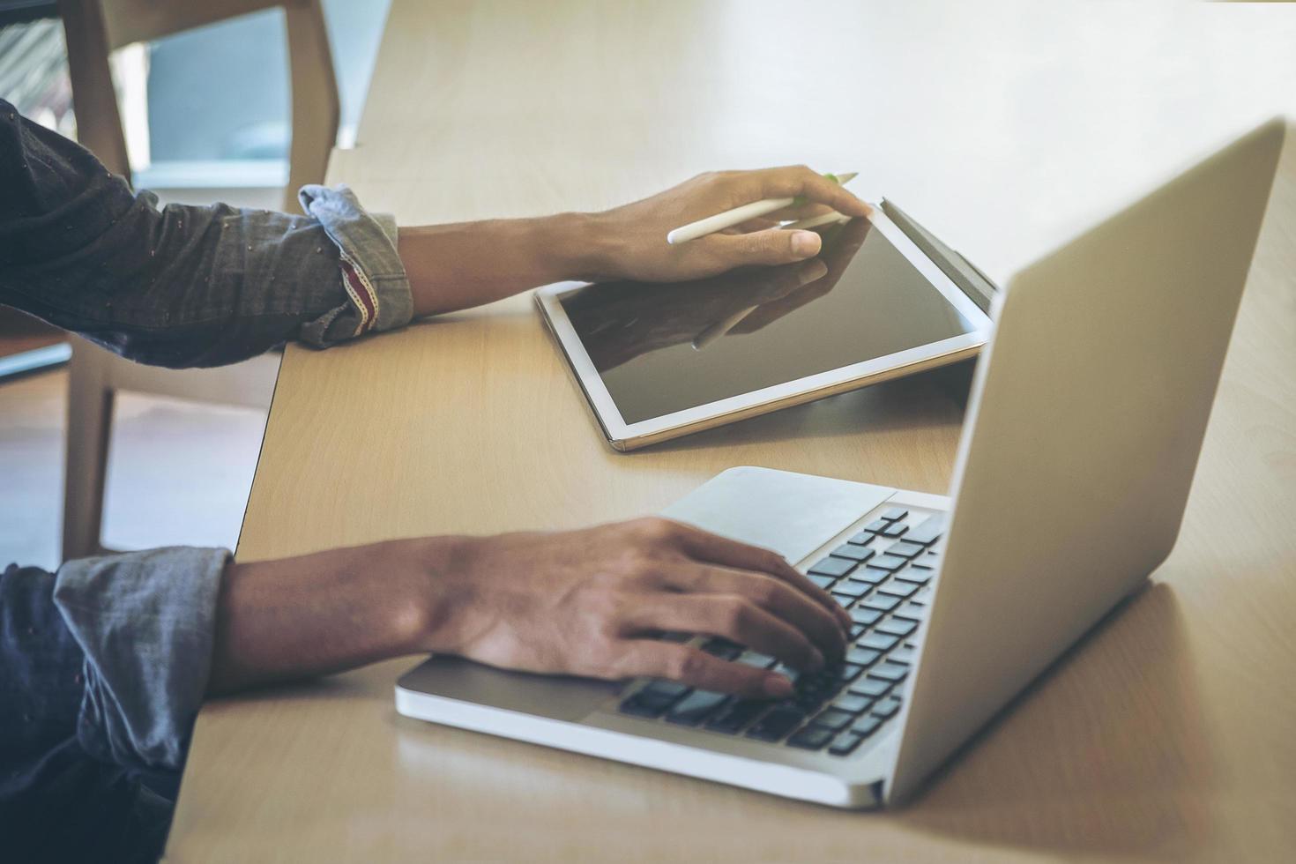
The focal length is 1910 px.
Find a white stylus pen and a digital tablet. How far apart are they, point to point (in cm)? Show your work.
White stylus pen: at (738, 215), depth ≈ 119.7 cm
Digital tablet: at (761, 333), depth ≈ 109.7 cm
Difference across the image ≈ 8.0 cm
Depth difference = 119.7 - 109.7 = 10.0 cm
Distance = √(difference across the image² + depth difference²) = √(8.0² + 10.0²) = 12.8 cm
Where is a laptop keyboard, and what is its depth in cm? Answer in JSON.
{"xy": [837, 688], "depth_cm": 80.1}
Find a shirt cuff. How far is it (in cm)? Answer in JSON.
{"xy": [143, 648], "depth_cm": 84.4}
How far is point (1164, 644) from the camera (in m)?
0.870
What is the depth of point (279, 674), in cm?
85.0
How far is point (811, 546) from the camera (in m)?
0.911
